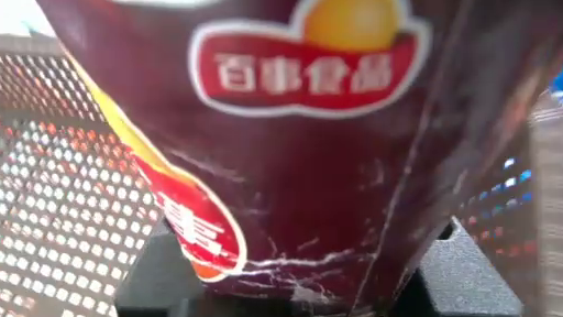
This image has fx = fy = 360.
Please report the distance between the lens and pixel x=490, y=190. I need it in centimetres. 19.4cm.
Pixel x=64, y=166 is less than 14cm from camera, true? No.
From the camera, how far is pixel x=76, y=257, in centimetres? 25.6cm.
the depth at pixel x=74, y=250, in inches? 10.2in.
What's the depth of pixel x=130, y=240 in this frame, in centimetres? 25.5cm.
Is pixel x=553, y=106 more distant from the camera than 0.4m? No.
